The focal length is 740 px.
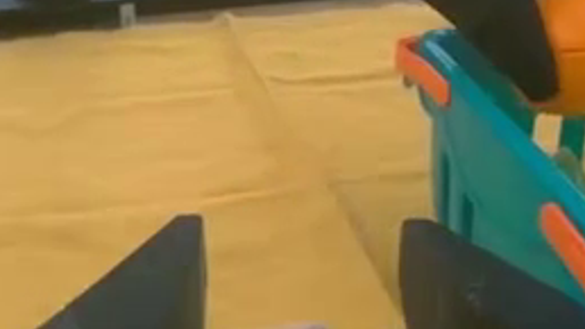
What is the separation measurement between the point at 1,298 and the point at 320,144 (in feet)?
0.615

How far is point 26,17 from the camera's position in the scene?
0.538 meters

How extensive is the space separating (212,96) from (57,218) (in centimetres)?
14.4

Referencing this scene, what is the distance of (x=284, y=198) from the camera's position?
0.365 meters

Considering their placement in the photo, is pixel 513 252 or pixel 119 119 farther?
pixel 119 119

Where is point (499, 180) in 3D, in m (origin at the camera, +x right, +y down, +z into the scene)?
(0.065, 0.005, 0.238)

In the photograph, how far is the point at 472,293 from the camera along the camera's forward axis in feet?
0.274

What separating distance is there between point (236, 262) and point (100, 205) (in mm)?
81

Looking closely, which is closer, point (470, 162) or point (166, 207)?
point (470, 162)

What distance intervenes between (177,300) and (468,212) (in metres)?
0.217

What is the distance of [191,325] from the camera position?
94 millimetres

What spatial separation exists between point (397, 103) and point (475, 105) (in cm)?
21.1

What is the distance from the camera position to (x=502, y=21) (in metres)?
0.263

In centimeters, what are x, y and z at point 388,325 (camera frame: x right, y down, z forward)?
(3.7, 6.3, 29.4)

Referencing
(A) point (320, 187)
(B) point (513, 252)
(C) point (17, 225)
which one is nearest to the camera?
(B) point (513, 252)

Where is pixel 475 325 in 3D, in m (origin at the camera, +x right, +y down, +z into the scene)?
(0.020, 0.018, 0.083)

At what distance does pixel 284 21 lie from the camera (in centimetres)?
56.0

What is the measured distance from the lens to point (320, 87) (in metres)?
0.467

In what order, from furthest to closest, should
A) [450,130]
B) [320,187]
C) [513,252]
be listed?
[320,187] → [450,130] → [513,252]

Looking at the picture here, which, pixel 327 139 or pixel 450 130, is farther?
pixel 327 139

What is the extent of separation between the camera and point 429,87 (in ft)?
0.905

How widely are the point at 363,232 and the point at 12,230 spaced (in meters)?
0.164

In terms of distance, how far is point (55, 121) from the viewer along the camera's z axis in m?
0.429
